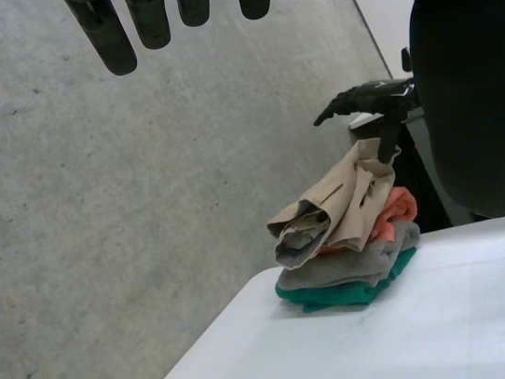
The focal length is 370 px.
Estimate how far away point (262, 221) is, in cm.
105.5
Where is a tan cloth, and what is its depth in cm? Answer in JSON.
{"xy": [335, 213], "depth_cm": 53.2}
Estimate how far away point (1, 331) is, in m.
0.534
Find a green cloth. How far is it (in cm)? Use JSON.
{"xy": [356, 292], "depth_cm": 56.9}
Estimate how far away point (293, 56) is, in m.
1.565
